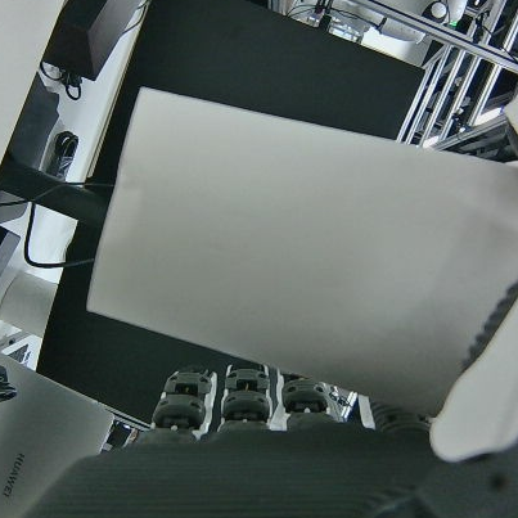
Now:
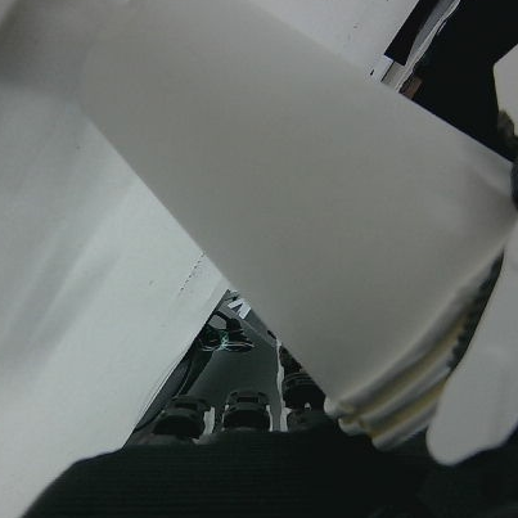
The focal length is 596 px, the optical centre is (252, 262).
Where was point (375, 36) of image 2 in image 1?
out of view
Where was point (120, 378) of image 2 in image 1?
out of view
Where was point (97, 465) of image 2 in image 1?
on the gripper
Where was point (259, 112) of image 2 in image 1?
out of view
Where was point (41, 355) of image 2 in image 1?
out of view
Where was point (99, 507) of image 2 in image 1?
on the gripper
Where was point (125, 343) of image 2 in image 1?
out of view
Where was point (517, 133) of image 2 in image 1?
on the gripper
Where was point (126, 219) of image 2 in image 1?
out of view
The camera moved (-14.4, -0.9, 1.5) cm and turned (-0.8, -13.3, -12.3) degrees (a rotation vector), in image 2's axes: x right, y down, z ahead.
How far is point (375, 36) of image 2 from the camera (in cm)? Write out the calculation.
Match in image 1: out of view, so can't triangulate
Depth by eye ≈ 46.8 cm
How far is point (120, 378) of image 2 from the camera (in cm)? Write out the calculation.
Match in image 1: out of view, so can't triangulate
Depth by eye ≈ 45.1 cm
